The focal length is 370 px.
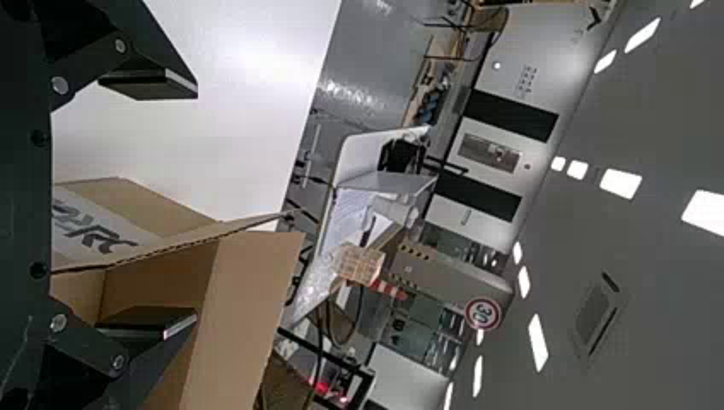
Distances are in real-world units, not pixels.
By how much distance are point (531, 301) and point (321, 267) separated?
6098 mm

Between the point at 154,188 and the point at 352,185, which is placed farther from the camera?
the point at 352,185

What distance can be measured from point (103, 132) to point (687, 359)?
3281 mm

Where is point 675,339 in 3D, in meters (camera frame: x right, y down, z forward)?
(2.173, 0.943, 2.543)

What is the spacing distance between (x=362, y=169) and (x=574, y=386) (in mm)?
3712

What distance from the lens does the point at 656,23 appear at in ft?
18.977

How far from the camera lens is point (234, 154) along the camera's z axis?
1.451 ft

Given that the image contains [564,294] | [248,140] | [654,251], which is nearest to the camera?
[248,140]

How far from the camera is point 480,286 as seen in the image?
786.7 centimetres

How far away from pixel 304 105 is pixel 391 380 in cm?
1178.4

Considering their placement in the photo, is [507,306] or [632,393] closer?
[632,393]

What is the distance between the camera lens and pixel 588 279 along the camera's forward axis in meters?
4.380

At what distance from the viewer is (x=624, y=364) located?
298.2cm

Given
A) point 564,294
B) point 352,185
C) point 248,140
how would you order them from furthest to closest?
point 564,294, point 352,185, point 248,140

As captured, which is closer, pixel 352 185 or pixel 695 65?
pixel 352 185

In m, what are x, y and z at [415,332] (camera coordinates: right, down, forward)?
(1.643, 3.973, 11.377)

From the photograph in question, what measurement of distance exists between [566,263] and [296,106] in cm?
581.3

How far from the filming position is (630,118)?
5183 millimetres

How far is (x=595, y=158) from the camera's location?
609.5 cm

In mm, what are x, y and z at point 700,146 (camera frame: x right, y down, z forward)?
(2969, -506, 3212)

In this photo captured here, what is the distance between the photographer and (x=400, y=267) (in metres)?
8.448

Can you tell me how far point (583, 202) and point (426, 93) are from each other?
10.298 feet

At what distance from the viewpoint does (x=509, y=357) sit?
620.7cm
